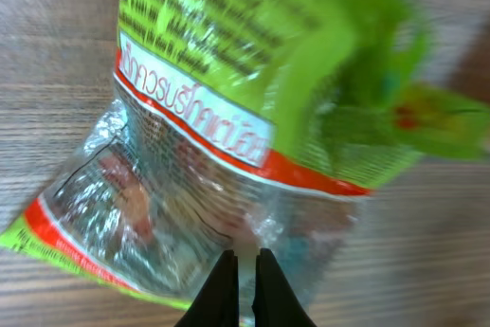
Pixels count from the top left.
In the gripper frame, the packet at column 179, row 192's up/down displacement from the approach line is 0.007 m up.
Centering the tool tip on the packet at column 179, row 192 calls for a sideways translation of 0.026 m to the left.
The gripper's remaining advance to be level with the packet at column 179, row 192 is 0.030 m.
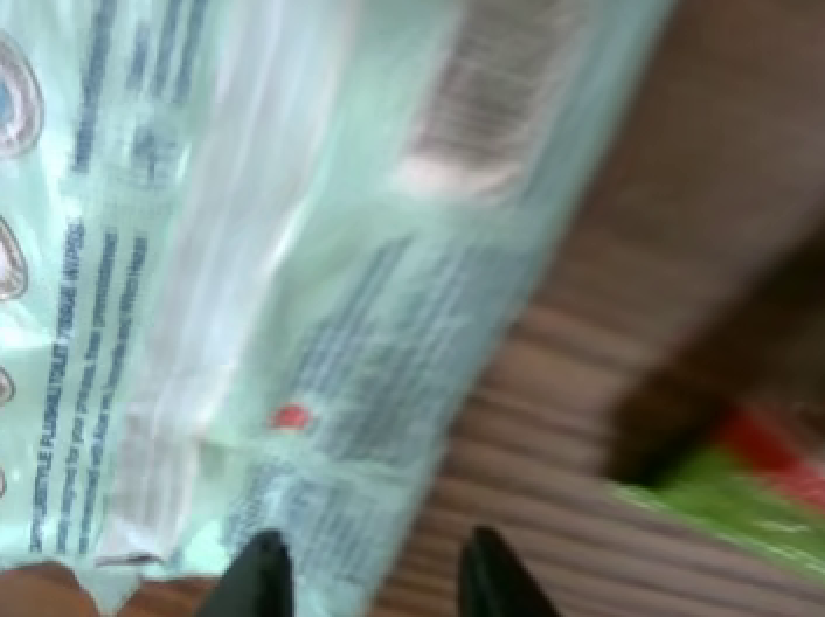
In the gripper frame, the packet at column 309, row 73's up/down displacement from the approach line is 0.055 m up.
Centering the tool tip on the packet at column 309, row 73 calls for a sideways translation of 0.008 m to the left.
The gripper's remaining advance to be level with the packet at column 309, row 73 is 0.032 m.
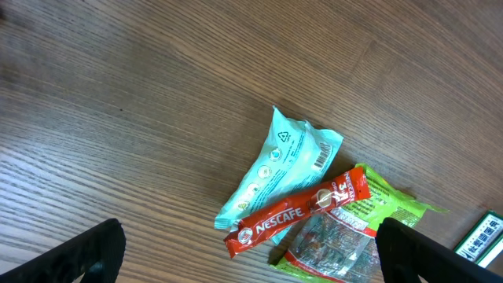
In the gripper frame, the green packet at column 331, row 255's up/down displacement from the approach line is 0.171 m down.
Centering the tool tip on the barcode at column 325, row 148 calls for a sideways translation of 0.070 m to the right.
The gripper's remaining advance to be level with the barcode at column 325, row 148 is 0.144 m.
